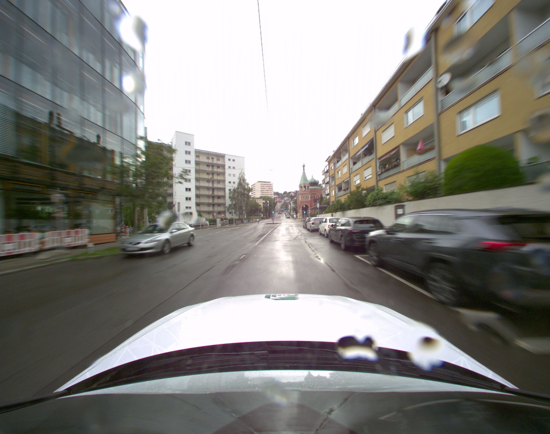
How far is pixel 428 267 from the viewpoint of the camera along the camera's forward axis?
3972mm

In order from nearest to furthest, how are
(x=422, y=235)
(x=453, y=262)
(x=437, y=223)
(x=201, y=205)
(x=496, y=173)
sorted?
(x=453, y=262)
(x=437, y=223)
(x=422, y=235)
(x=496, y=173)
(x=201, y=205)

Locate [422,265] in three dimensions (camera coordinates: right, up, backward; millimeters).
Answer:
(2856, -976, -4102)

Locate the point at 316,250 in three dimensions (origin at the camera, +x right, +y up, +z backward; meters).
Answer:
(1.85, -1.66, -10.11)

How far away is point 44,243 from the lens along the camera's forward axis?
9740 mm

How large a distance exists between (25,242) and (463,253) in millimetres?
14832

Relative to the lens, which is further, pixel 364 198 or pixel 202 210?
pixel 202 210

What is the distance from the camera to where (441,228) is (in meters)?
3.80

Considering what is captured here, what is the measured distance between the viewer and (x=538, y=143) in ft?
30.7

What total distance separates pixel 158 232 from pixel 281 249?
6692 millimetres

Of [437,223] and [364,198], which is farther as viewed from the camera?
[364,198]

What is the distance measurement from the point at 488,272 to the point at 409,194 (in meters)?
10.5

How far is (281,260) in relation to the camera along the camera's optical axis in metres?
7.75

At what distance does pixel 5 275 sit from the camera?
6.78 m

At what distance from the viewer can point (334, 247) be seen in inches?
421

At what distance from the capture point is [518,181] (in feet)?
26.6

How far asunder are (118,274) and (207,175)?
7011cm

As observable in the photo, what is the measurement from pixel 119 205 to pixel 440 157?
19.6 meters

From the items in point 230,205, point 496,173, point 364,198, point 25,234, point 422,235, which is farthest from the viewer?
point 230,205

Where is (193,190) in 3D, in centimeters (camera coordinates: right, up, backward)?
(-2567, 751, -6177)

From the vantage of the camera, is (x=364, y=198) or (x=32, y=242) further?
(x=364, y=198)

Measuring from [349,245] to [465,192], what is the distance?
220 inches

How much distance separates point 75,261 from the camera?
873 cm
